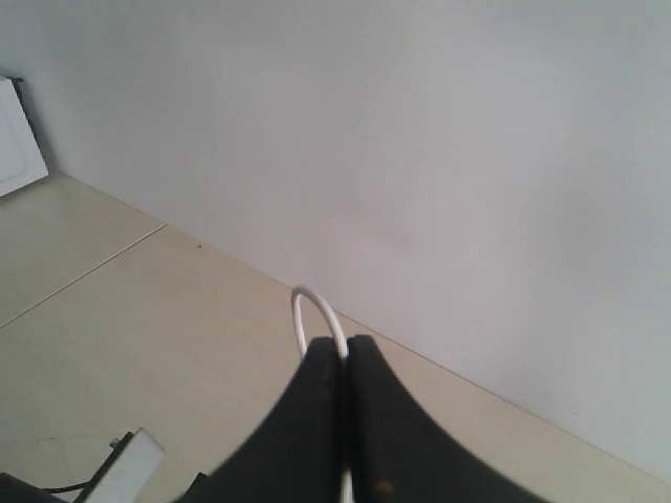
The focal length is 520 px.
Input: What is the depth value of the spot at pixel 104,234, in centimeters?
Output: 111.1cm
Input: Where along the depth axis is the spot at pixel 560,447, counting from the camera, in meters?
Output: 0.713m
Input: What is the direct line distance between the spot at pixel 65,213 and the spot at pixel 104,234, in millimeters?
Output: 145mm
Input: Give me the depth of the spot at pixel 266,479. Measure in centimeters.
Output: 6.6cm
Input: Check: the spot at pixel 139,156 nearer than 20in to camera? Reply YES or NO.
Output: NO
